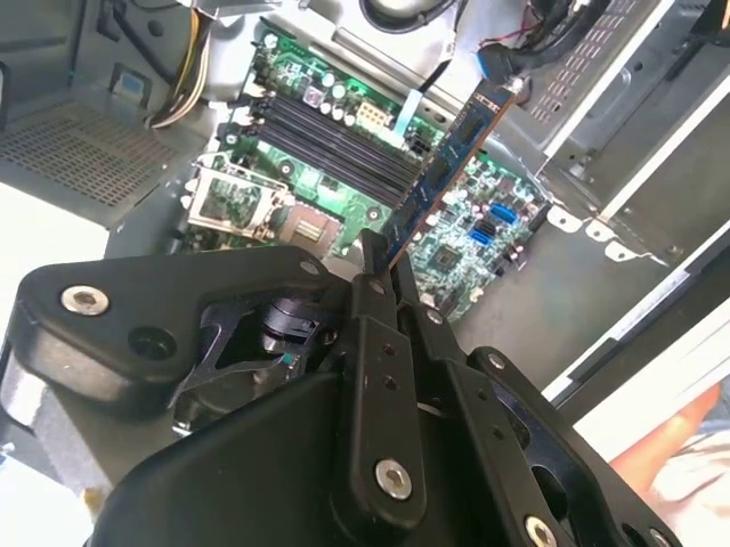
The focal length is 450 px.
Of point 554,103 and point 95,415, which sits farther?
point 554,103

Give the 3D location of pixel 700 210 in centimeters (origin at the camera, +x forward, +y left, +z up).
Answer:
(22.5, -16.9, 3.2)

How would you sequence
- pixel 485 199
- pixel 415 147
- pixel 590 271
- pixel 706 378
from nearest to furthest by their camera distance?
pixel 590 271 → pixel 415 147 → pixel 485 199 → pixel 706 378

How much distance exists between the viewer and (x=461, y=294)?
39.4 cm

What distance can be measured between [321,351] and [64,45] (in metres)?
0.31

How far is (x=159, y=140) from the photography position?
29.8 cm

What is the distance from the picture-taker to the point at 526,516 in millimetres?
65

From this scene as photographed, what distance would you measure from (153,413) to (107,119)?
283 millimetres

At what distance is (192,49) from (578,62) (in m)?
0.24

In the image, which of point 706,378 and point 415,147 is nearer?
point 415,147

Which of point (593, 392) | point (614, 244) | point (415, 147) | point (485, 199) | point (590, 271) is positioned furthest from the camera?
point (485, 199)

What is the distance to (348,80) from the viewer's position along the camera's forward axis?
303 millimetres

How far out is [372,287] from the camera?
0.12 metres

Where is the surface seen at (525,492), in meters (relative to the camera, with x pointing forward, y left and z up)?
(0.069, -0.025, -0.034)

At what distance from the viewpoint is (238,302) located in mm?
92

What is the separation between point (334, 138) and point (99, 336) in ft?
0.90

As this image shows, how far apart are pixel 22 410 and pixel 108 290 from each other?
0.90 inches

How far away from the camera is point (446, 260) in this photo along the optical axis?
0.38 m

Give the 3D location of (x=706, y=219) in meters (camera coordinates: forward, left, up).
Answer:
(0.218, -0.167, 0.026)

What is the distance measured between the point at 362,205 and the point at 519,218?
0.12 metres

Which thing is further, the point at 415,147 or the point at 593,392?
the point at 415,147

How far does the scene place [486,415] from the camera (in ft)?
0.28

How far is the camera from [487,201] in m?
0.35
